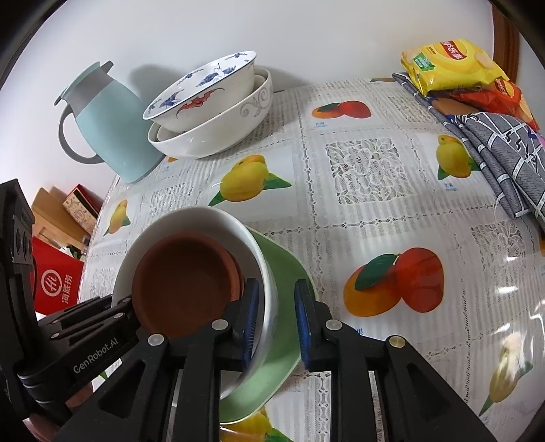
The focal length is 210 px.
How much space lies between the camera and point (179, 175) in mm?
273

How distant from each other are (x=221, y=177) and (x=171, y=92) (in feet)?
0.675

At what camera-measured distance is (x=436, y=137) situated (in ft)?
0.591

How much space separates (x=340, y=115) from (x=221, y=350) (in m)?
0.284

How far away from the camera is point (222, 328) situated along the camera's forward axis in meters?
0.074

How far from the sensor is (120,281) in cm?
12.5

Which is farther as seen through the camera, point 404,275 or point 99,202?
point 99,202

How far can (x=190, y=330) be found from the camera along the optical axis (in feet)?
0.363

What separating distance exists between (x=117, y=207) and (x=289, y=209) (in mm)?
319

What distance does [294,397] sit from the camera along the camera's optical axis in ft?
0.390

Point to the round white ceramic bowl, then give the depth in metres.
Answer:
[269,292], 0.092 metres

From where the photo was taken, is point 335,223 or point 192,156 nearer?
point 335,223

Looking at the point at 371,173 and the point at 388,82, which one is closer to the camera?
the point at 371,173

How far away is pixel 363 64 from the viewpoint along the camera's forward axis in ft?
0.878

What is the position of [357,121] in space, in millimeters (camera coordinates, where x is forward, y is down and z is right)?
(228, -142, 103)

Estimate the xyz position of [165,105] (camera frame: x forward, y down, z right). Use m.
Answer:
(0.256, -0.202, -0.178)

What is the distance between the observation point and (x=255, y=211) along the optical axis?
19.8 centimetres

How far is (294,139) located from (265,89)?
0.236 feet
